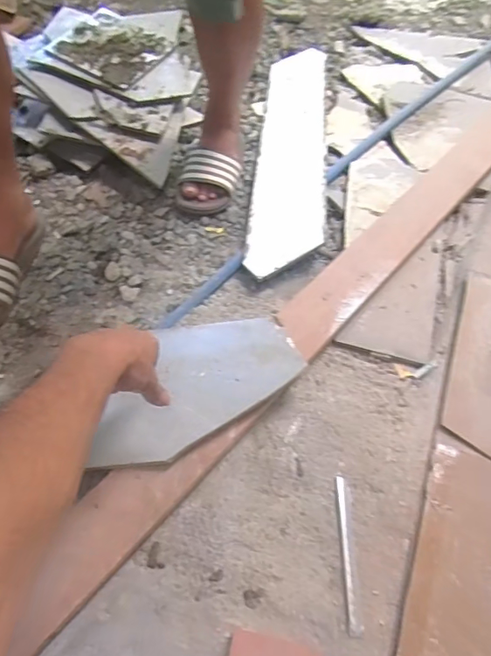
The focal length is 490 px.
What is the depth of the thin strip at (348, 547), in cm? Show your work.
Endpoints: (340, 475), (356, 637)
Real size ~ 19.6 cm
Apparent size = sqrt((356 - 340)**2 + (637 - 475)**2) = 163 px
Distance from the camera = focal length * real size / apparent size = 490 * 19.6 / 163 = 58.9 cm
